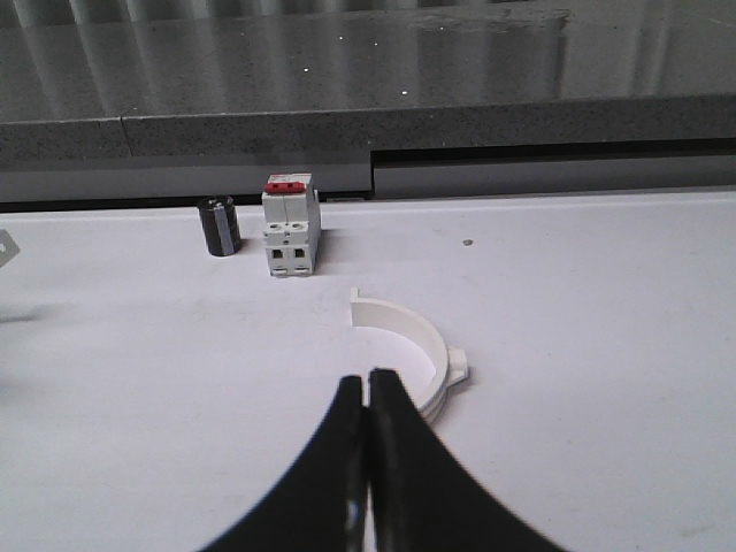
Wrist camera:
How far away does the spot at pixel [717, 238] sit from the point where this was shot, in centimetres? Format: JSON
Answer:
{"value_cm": 47.3}
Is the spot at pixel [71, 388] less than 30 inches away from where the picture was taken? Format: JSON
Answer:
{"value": true}
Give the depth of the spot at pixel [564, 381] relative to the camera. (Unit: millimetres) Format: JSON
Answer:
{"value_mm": 343}
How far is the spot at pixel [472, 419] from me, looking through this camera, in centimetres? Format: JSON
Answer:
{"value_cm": 32.2}
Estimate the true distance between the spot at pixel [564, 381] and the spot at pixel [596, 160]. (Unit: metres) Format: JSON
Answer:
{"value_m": 0.279}
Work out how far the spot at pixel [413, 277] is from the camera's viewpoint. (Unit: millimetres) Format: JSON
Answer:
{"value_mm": 449}
